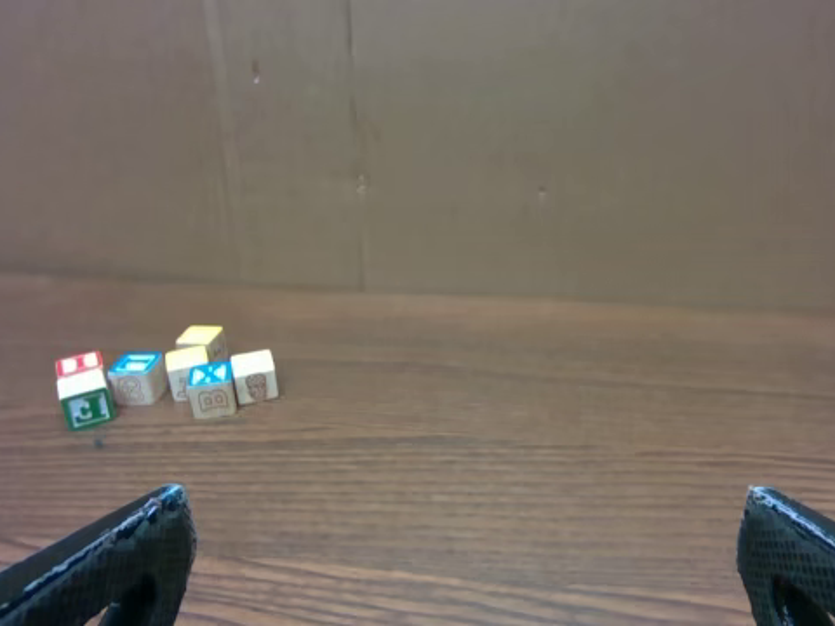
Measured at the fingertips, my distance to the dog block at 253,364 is 383 millimetres.
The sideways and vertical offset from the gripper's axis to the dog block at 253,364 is 167 millimetres left and 150 millimetres down.
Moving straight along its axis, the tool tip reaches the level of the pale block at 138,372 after 294 millimetres.
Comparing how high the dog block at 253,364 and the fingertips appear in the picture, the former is higher.
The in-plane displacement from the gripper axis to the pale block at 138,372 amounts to 249 millimetres left and 149 millimetres down.
